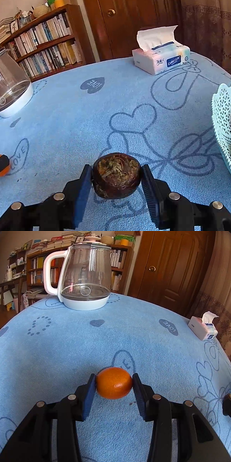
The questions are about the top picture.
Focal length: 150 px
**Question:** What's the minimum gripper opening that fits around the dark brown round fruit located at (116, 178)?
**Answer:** The dark brown round fruit located at (116, 178) is approximately 3.6 cm in width.

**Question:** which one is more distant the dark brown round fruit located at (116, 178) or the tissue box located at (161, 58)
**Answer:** Of the dark brown round fruit located at (116, 178) and the tissue box located at (161, 58), the camera is farther from the tissue box.

